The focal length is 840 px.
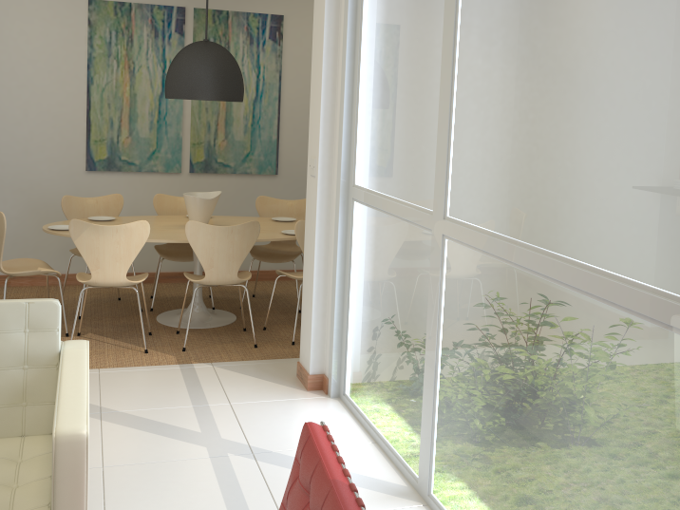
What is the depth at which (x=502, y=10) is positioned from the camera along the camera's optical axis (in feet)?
9.89

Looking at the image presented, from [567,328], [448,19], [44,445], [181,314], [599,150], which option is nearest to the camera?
[599,150]

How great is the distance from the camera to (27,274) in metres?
5.93

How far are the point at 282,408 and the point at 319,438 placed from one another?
254 centimetres

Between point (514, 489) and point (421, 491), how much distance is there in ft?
2.89

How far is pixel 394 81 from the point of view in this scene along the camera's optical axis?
13.5 ft

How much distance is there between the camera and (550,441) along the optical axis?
2771 millimetres

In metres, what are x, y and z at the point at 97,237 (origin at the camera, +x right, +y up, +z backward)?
(-1.58, 0.12, -5.58)

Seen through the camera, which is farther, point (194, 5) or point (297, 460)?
point (194, 5)

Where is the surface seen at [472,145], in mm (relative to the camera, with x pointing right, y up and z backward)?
(524, 432, -3285)

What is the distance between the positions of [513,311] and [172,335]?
374 centimetres

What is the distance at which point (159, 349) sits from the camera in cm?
590

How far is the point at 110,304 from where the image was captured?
7.07 meters

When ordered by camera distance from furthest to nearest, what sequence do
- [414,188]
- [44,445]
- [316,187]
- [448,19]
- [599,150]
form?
1. [316,187]
2. [414,188]
3. [448,19]
4. [44,445]
5. [599,150]

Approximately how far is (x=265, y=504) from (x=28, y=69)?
503 centimetres

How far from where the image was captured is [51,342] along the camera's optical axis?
327 centimetres

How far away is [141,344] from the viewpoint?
600 cm

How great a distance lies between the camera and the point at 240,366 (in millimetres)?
5574

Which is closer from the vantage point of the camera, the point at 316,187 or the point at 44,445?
the point at 44,445

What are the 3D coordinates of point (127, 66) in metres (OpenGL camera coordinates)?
(-1.89, 1.68, -7.47)

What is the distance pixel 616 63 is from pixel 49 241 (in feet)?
20.5

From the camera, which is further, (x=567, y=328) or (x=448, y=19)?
(x=448, y=19)

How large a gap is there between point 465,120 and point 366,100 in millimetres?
1308
